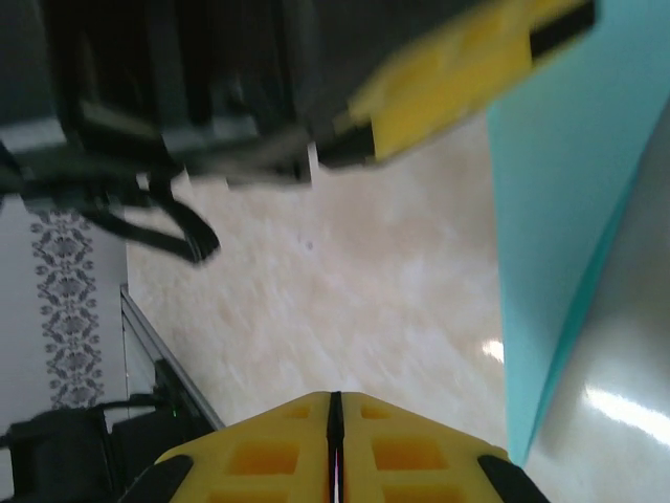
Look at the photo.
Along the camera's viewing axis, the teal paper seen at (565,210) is 11.2 cm out.
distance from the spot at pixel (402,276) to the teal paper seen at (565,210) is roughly 6.6 cm
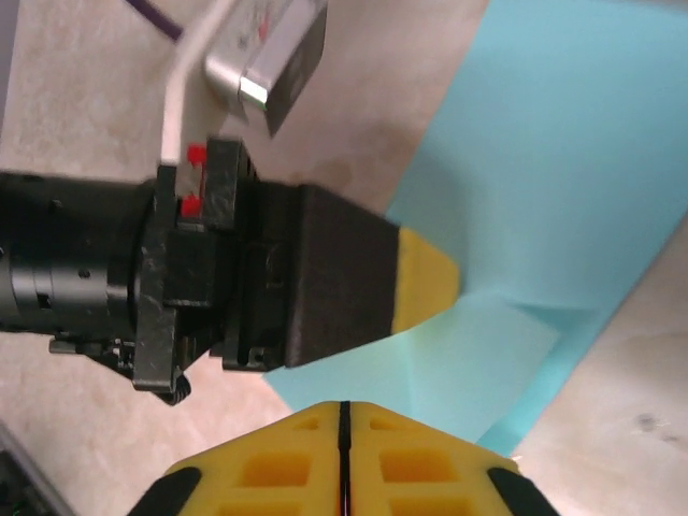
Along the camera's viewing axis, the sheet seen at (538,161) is 15.2 cm out.
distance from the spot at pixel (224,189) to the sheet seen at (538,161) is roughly 11.2 cm
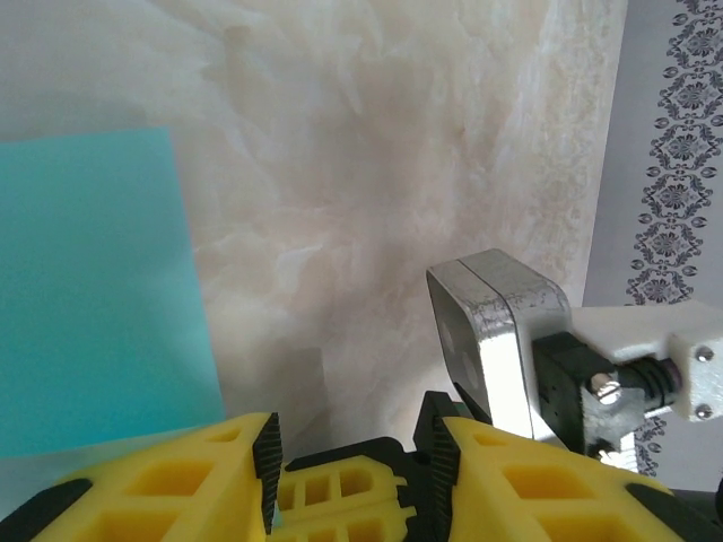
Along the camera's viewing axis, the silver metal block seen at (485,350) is 9.7 cm out.
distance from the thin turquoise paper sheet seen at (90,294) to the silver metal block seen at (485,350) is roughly 8.7 cm
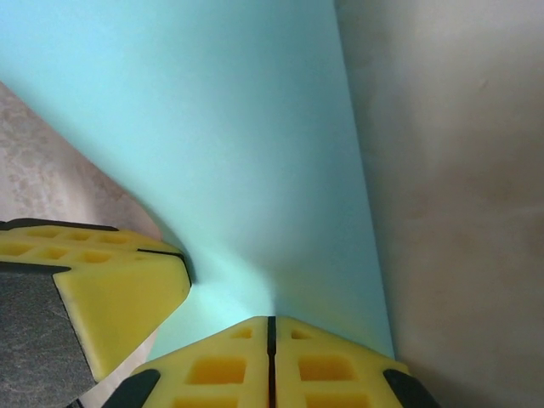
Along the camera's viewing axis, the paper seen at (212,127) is 9.1 cm out.
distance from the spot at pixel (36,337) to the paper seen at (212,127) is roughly 7.6 cm
